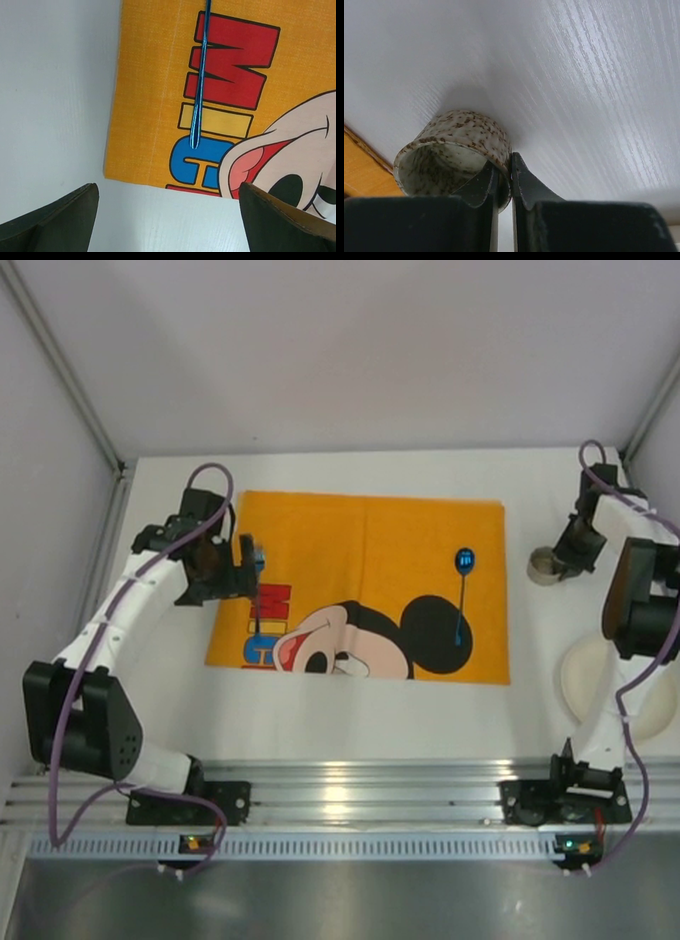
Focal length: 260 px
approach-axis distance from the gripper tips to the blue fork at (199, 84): 129 millimeters.
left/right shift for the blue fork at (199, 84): 30 millimeters right.
